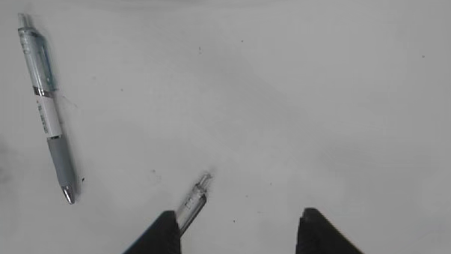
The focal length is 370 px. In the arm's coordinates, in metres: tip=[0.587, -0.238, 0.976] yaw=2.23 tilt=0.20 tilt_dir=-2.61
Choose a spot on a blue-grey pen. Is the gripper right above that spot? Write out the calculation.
Blue-grey pen: at (34, 44)
Where the gripper would land: (226, 123)
Offset right in the picture ≈ -0.145 m
Offset up in the picture ≈ 0.061 m
Picture right, in the arm's axes = (cos(yaw), sin(yaw)) = (cos(2.23), sin(2.23)) = (-0.612, 0.790)
Picture up, in the arm's axes = (-sin(yaw), cos(yaw)) = (-0.790, -0.612)
Move = offset right · picture right + offset up · picture up = -0.145 · (-0.612, 0.790) + 0.061 · (-0.790, -0.612) = (0.041, -0.152) m
Target = tip + move = (0.587, -0.238) + (0.041, -0.152) = (0.628, -0.390) m
Distance to move = √(0.041² + (-0.152)²) = 0.157 m
Lined up (within 0.02 m)? 0.157 ≥ 0.02, so no
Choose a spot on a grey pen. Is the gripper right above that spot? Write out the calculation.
Grey pen: at (197, 198)
Where the gripper would land: (226, 123)
Offset right in the picture ≈ -0.025 m
Offset up in the picture ≈ -0.060 m
Picture right, in the arm's axes = (cos(yaw), sin(yaw)) = (cos(2.23), sin(2.23)) = (-0.612, 0.790)
Picture up, in the arm's axes = (-sin(yaw), cos(yaw)) = (-0.790, -0.612)
Move = offset right · picture right + offset up · picture up = -0.025 · (-0.612, 0.790) + (-0.060) · (-0.790, -0.612) = (0.063, 0.017) m
Target = tip + move = (0.587, -0.238) + (0.063, 0.017) = (0.650, -0.221) m
Distance to move = √(0.063² + 0.017²) = 0.065 m
Lined up (within 0.02 m)? 0.065 ≥ 0.02, so no
